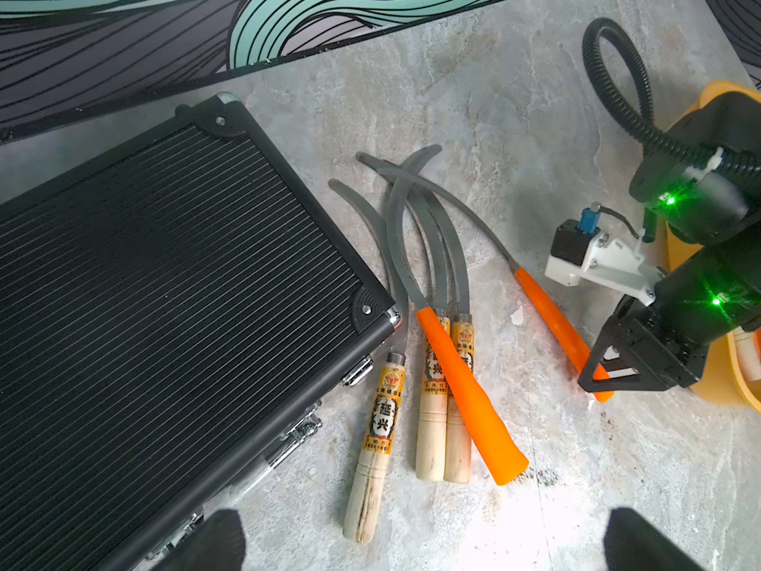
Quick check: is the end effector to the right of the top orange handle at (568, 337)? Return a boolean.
false

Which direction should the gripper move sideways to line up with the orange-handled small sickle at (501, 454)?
right

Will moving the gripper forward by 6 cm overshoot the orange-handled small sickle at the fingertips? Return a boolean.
false

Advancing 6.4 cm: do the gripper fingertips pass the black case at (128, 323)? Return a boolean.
false

